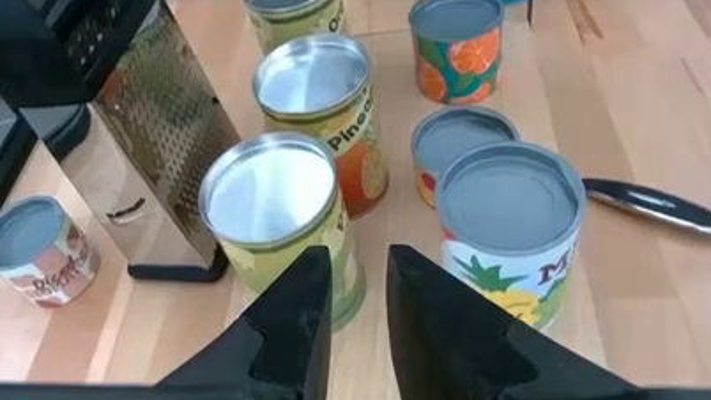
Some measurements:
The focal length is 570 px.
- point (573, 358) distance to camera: 2.7 inches.
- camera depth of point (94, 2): 12.7 inches.
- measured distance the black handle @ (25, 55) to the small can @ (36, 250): 7.0 inches.
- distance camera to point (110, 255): 17.4 inches.
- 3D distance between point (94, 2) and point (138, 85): 2.2 inches.
